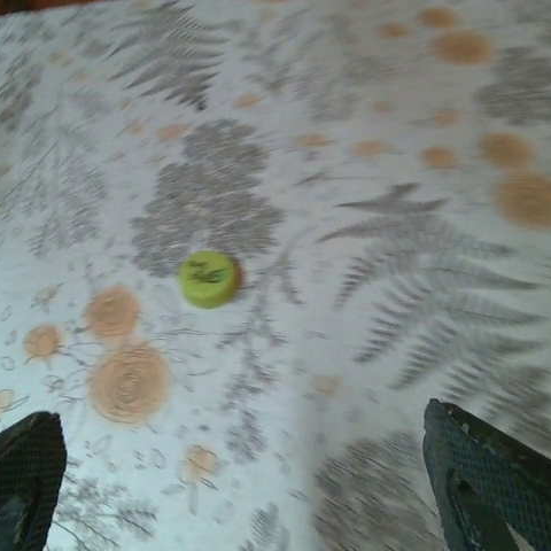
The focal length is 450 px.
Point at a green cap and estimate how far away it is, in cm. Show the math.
Position in the image: (209, 279)
Endpoints: (179, 279), (240, 279)
Size in pixels = 240 - 179 = 61 px
Physical size: about 3.2 cm
Depth = focal length * physical size / size in pixels = 450 * 3.2 / 61 = 23.6 cm
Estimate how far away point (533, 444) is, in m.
0.184
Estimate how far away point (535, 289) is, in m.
0.219
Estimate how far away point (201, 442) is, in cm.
19.9
